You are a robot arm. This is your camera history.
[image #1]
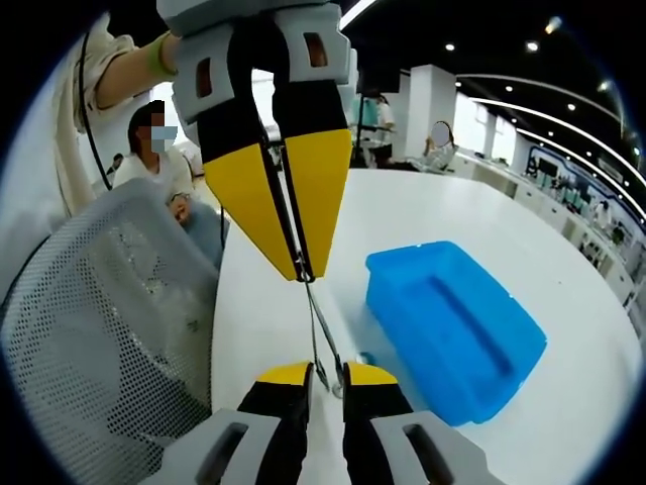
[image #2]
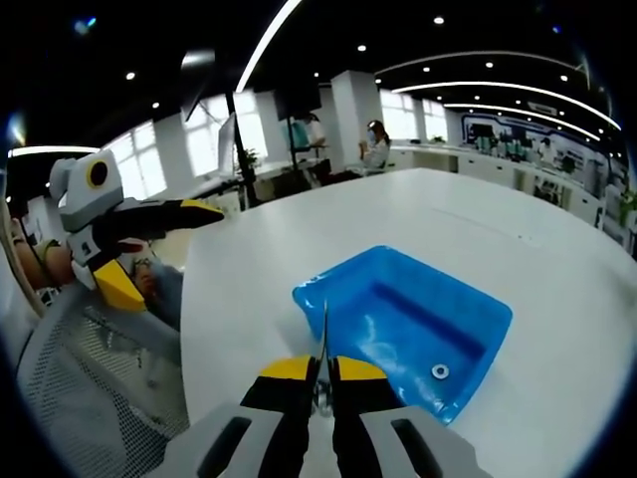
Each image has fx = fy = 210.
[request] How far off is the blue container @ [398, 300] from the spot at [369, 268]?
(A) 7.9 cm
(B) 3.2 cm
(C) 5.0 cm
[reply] (C)
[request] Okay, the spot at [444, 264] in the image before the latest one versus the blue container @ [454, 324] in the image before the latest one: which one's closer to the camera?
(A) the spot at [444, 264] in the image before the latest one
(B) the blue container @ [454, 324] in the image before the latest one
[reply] (B)
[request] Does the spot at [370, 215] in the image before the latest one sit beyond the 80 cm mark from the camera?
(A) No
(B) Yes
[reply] (A)
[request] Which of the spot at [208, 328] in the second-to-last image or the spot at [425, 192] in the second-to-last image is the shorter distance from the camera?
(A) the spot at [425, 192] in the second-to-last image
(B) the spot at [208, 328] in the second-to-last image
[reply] (B)
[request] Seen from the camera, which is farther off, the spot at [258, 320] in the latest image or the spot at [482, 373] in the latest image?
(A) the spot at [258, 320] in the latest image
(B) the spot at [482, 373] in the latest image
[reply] (A)
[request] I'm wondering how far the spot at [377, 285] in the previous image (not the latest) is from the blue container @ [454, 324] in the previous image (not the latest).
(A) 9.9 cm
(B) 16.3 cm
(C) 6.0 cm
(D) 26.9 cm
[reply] (A)
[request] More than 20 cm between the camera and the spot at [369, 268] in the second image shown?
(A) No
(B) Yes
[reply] (B)
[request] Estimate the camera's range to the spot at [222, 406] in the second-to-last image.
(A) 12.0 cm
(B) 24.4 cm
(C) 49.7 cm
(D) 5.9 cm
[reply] (A)
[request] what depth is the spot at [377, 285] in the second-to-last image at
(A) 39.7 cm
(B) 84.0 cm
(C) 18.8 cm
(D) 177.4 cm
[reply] (C)
